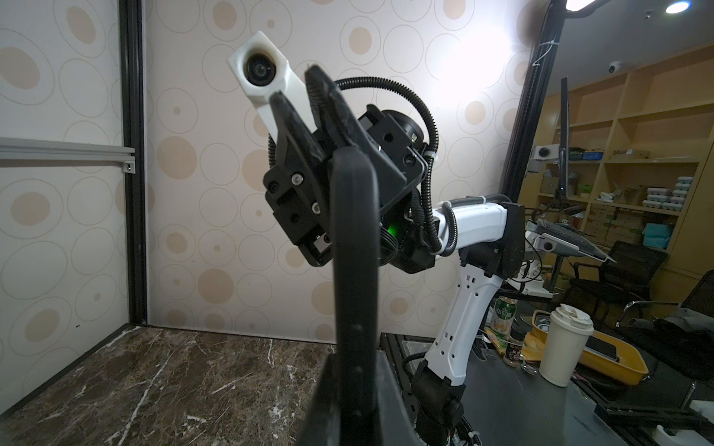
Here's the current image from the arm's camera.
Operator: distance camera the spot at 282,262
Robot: Looks like 74 cm.
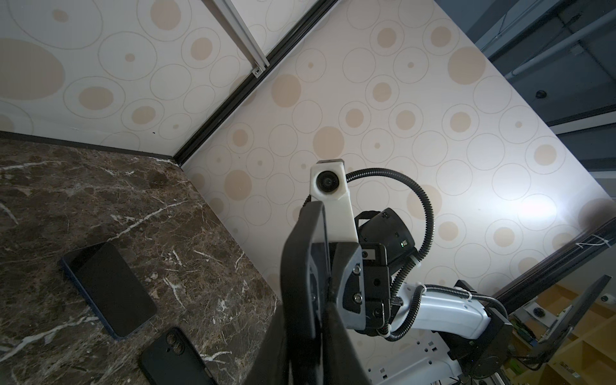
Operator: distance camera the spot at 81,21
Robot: Looks like 35 cm.
